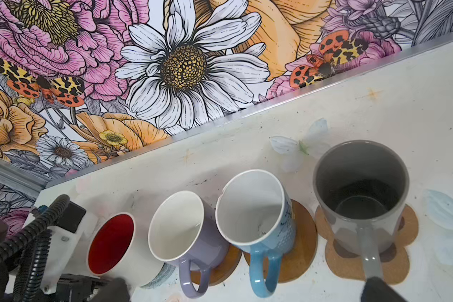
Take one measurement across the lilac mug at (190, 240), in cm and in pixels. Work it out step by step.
Actual size: about 10.9 cm
Endpoints: (161, 204), (212, 268)
Size in the image = sqrt((212 - 161)^2 + (268 - 204)^2) = 82 px
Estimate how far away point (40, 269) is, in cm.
22.6
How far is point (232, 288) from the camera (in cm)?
33.8
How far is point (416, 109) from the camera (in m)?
0.364
